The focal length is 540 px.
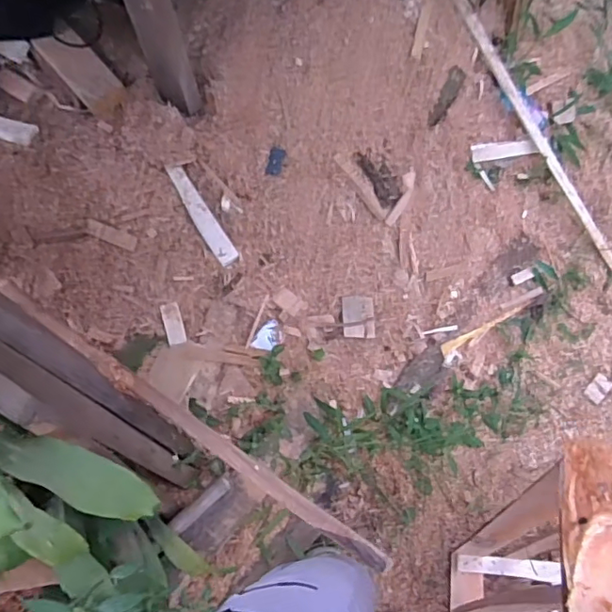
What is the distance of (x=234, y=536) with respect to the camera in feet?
3.90

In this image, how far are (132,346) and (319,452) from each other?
1.659ft

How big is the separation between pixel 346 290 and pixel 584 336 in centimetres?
76.8

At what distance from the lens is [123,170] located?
134.3 centimetres

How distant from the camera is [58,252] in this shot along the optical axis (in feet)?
4.21

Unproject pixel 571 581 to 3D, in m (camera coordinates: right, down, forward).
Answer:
(0.283, 0.294, 0.508)

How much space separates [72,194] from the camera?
4.266 ft

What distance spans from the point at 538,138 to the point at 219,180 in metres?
0.95

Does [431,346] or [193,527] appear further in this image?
[431,346]

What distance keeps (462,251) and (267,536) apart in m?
0.94

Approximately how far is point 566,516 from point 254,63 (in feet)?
4.16

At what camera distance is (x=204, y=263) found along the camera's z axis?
135.5 centimetres

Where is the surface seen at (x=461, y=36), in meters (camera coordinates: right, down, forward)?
(0.441, -0.729, 1.587)

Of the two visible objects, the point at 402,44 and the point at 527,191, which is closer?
the point at 402,44

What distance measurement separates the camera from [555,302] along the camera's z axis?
1.57 meters

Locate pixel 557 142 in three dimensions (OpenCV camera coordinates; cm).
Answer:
(79.3, -50.0, 170.2)

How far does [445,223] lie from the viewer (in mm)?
1540

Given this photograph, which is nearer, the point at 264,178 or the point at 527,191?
the point at 264,178

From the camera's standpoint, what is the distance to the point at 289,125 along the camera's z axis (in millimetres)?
1420

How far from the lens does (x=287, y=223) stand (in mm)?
1412

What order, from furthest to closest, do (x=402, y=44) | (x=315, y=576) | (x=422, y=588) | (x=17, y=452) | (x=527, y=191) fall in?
(x=527, y=191), (x=402, y=44), (x=422, y=588), (x=17, y=452), (x=315, y=576)

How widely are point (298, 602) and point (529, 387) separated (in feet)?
3.62

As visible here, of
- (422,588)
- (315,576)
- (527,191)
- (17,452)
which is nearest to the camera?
(315,576)
